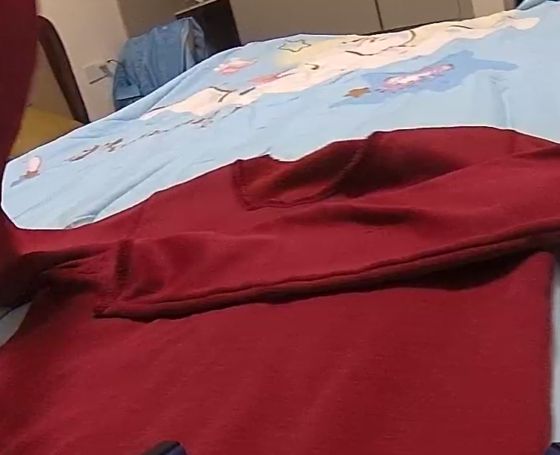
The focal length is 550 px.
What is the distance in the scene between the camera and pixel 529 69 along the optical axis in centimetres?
64.8

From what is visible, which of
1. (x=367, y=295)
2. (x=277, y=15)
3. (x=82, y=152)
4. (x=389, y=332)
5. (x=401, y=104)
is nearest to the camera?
(x=389, y=332)

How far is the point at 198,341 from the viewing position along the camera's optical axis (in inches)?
11.80

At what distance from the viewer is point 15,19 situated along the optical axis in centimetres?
31.6

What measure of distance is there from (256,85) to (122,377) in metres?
1.090

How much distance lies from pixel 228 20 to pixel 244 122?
102.86 inches

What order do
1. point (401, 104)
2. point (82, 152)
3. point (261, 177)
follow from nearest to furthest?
point (261, 177) → point (401, 104) → point (82, 152)

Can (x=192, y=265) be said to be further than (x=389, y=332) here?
Yes

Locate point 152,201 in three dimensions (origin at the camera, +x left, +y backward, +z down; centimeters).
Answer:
(13.0, -55.1, -2.9)

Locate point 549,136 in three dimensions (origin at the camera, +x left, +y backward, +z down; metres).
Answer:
(-0.228, -0.431, -0.085)

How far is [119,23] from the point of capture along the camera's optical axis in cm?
289.6

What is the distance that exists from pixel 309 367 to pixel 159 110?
1.281m

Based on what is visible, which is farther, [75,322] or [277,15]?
[277,15]

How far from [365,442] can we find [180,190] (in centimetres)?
39.3

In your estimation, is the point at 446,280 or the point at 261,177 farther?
the point at 261,177

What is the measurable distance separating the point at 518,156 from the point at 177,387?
270 millimetres

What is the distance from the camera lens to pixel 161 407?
258 millimetres

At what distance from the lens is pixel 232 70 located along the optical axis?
5.223 ft

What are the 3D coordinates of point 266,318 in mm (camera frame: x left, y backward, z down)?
(7, -295, 49)

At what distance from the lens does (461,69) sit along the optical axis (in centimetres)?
76.7

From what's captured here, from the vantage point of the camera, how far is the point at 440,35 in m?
1.197

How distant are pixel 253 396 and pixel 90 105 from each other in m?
2.767

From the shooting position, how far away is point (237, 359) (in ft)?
0.887
